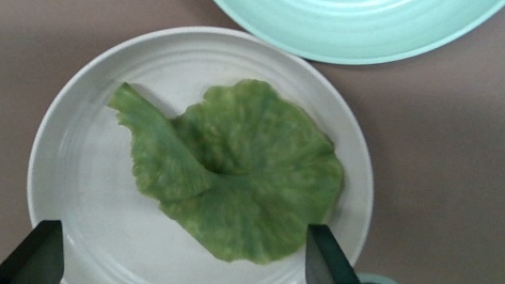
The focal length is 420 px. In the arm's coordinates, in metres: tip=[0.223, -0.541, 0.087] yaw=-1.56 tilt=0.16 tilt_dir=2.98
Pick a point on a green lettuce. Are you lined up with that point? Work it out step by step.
Green lettuce: at (242, 168)
Spot straight below the gripper: (195, 170)
Error right in the picture ~ 0.026 m
Error up in the picture ~ -0.003 m
Picture right, in the arm's axes = (cos(yaw), sin(yaw)) = (cos(-1.56), sin(-1.56)) = (0.011, -1.000)
Picture up, in the arm's axes = (-sin(yaw), cos(yaw)) = (1.000, 0.011)
Move = error right * picture right + error up * picture up = 0.026 * (0.011, -1.000) + (-0.003) * (1.000, 0.011) = (-0.003, -0.026) m
Goal = tip + move = (0.223, -0.541) + (-0.003, -0.026) = (0.220, -0.567) m
Length of the move = sqrt((-0.003)**2 + (-0.026)**2) = 0.026 m
Lined up (within 0.02 m)? 0.026 >= 0.02, so no
